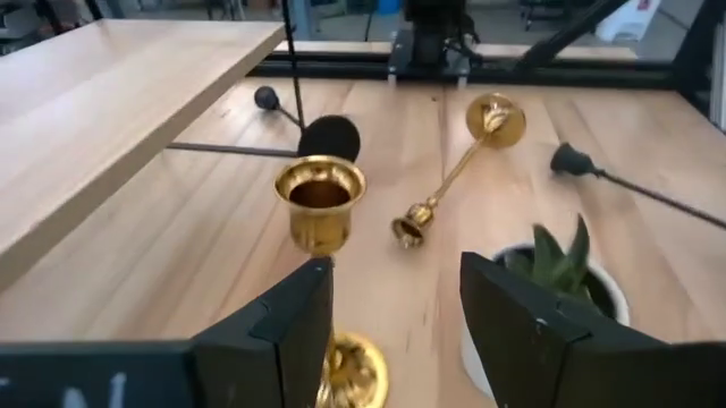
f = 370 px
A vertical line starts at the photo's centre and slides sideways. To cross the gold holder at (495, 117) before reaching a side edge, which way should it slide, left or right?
right
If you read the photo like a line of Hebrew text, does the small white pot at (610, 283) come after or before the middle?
before
